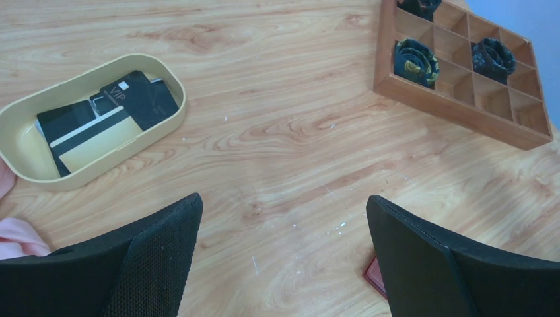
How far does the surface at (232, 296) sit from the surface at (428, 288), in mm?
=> 286 mm
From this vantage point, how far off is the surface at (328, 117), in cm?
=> 45 cm
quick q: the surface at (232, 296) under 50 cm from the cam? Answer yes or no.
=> yes
